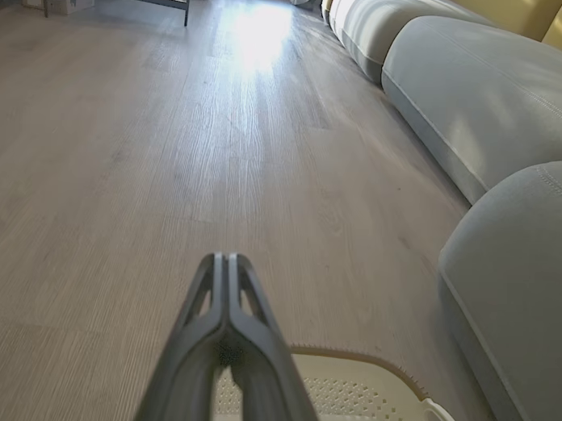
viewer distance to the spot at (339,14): 234 cm
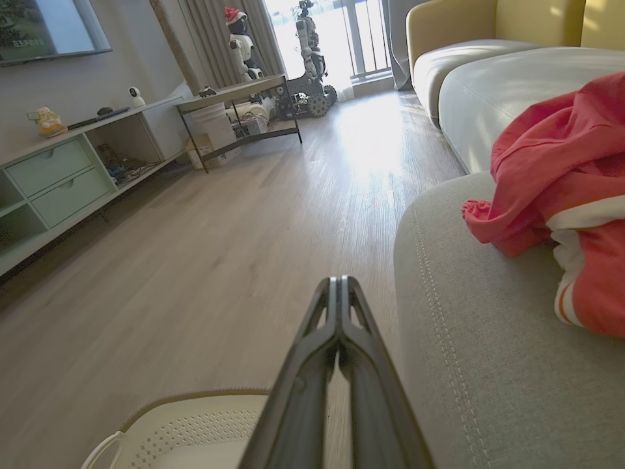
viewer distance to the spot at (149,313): 102 cm
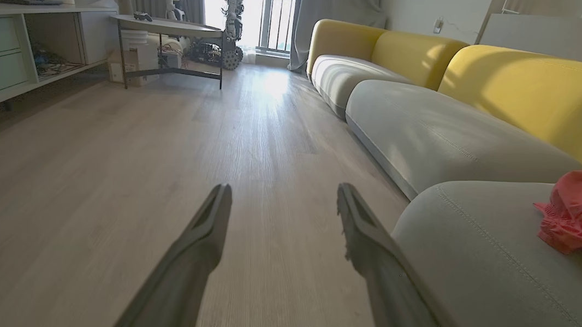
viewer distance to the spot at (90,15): 162 cm
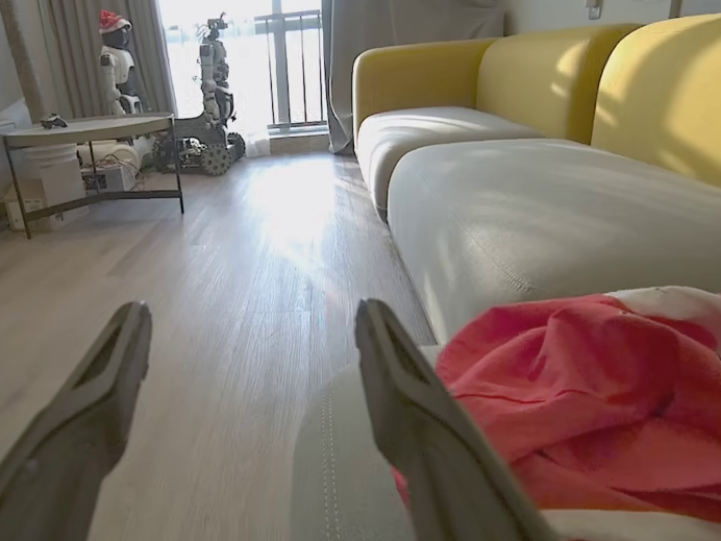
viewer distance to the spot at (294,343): 123 cm
